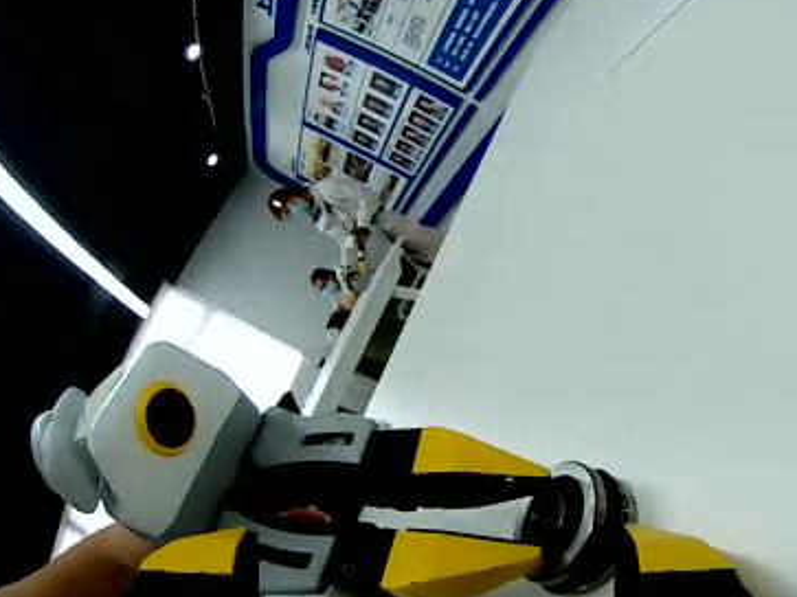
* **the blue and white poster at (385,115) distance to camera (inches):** 118
